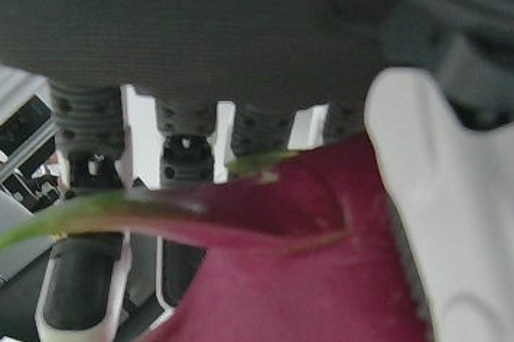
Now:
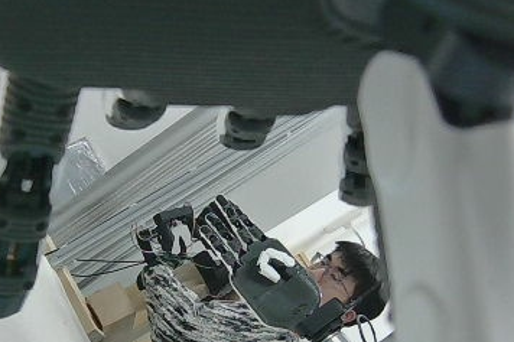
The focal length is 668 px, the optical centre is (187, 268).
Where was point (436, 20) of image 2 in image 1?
on the gripper
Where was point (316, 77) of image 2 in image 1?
on the gripper
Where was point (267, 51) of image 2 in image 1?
moved
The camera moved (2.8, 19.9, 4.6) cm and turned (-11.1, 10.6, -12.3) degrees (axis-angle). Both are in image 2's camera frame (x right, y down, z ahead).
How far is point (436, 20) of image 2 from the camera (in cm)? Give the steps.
Same point in image 1: it moves with the camera, so can't triangulate
Depth by eye ≈ 7.1 cm
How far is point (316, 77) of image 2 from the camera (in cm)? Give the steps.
Same point in image 1: it moves with the camera, so can't triangulate
Depth by eye ≈ 9.5 cm
